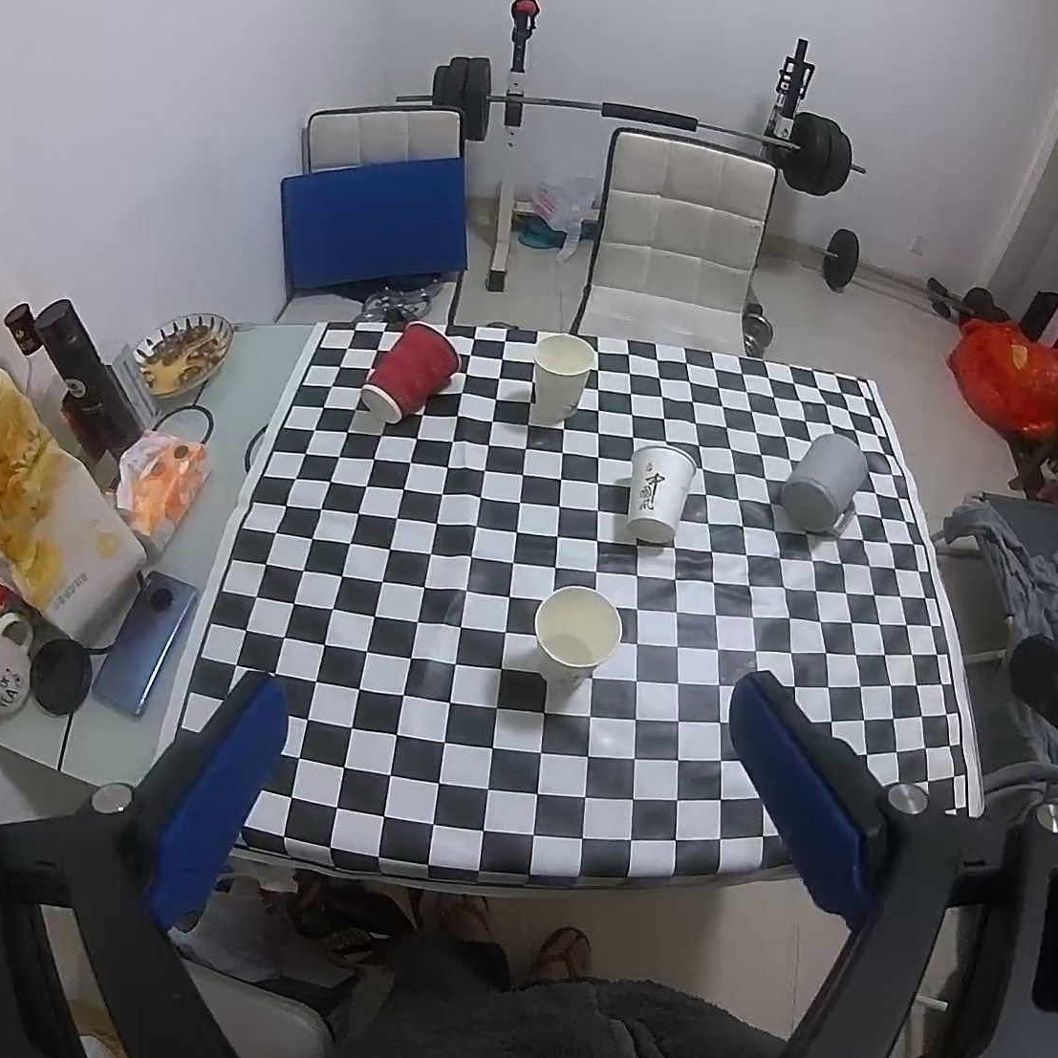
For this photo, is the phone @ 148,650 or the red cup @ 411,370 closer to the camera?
The phone
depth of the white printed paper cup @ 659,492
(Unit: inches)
24.4 in
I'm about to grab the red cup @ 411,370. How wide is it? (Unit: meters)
0.081 m
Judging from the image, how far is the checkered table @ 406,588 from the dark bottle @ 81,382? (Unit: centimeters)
45.0 cm
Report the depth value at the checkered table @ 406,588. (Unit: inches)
23.9 in
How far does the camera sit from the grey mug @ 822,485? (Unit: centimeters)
61.8 cm
